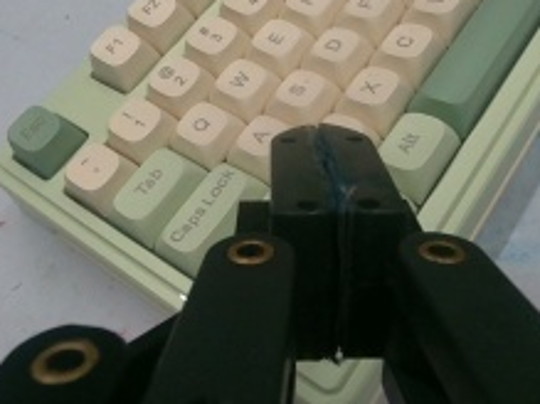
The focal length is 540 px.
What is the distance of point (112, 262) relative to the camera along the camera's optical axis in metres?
0.152

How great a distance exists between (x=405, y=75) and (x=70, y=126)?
104mm

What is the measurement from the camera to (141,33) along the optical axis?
0.183 metres

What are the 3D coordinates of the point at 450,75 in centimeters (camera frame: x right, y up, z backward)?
(5.0, 3.5, -14.7)

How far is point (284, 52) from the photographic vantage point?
0.166 meters

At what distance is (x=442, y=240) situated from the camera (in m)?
0.080

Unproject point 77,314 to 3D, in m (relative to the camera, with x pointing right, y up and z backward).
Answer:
(-0.062, -0.036, -0.175)

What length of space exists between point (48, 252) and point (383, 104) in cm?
12.7

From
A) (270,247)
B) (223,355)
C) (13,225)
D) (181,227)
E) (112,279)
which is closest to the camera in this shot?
(223,355)

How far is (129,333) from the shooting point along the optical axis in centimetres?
16.6

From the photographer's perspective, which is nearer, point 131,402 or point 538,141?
point 131,402

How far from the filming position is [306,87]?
156mm

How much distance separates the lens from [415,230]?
0.284 feet

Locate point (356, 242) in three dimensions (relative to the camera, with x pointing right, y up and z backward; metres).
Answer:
(0.014, -0.006, -0.084)

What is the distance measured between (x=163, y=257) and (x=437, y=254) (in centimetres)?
8.6

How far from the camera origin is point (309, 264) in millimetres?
86

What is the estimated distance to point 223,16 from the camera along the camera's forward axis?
18.0 centimetres

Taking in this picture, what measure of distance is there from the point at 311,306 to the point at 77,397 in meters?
0.041

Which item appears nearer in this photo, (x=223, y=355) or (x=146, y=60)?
(x=223, y=355)

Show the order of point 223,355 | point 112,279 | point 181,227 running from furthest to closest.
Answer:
point 112,279 > point 181,227 > point 223,355

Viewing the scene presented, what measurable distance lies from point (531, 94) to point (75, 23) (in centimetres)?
20.9

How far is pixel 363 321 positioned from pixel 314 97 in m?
0.082

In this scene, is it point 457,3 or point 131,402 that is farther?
point 457,3
